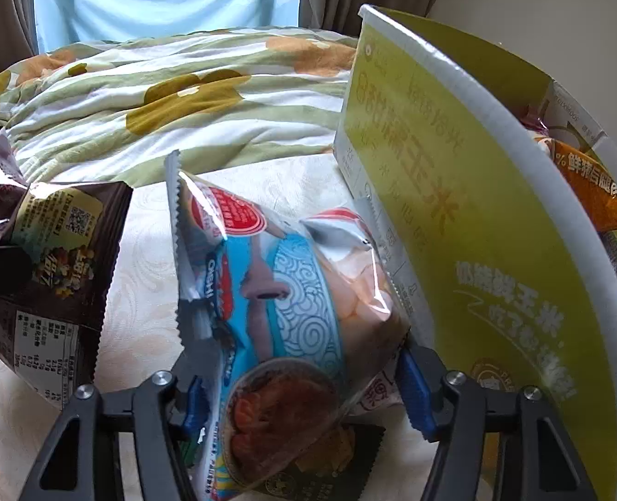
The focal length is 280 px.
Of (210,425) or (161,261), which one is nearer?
(210,425)

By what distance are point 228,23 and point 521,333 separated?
140.5cm

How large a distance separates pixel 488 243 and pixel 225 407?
97 mm

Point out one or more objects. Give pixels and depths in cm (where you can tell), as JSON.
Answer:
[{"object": "orange packet", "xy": [591, 190]}, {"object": "yellow-green cardboard box", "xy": [467, 232], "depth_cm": 9.5}, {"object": "dark flat packet", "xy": [329, 485], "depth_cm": 10.1}]

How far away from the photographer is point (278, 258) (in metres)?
0.080

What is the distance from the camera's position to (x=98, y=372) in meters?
0.113

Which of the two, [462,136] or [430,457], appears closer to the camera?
[462,136]

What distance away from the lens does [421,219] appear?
123 mm

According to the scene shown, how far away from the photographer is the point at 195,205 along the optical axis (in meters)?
0.076

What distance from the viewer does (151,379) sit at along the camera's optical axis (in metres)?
0.071

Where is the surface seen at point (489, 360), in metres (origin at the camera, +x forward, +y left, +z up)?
(0.088, -0.071, -0.043)

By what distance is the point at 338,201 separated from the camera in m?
0.199

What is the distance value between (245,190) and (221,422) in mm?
161

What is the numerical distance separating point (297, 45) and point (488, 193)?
2.561ft

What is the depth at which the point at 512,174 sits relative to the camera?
0.068 meters

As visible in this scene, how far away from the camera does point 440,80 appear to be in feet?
0.275

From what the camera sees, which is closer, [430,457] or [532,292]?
[532,292]

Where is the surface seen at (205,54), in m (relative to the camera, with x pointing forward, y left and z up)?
(0.588, 0.276, 0.525)
